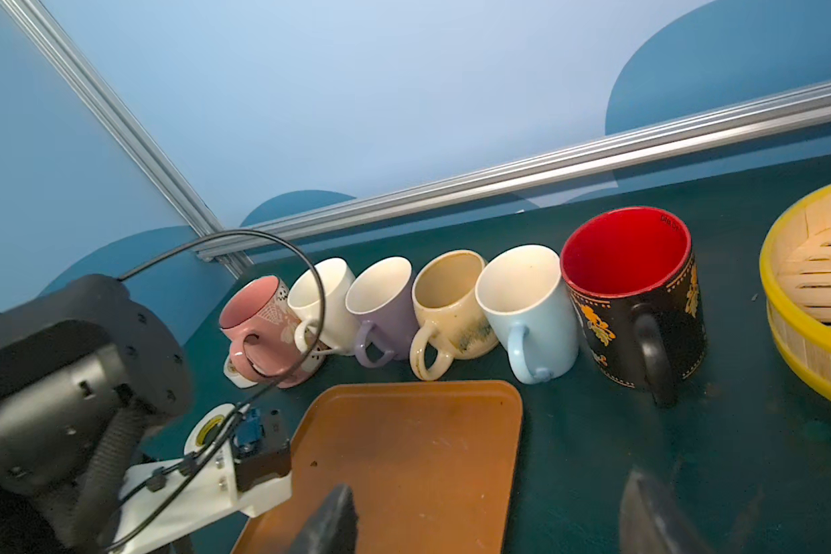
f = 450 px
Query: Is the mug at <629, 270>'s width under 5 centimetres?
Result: No
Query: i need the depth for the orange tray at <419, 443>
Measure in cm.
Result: Around 44.2 centimetres.
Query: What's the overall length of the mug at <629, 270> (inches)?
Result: 6.0 inches, roughly.
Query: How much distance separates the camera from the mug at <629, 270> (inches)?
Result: Close to 16.7 inches.
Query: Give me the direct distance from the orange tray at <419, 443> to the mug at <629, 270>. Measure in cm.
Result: roughly 25.6 centimetres
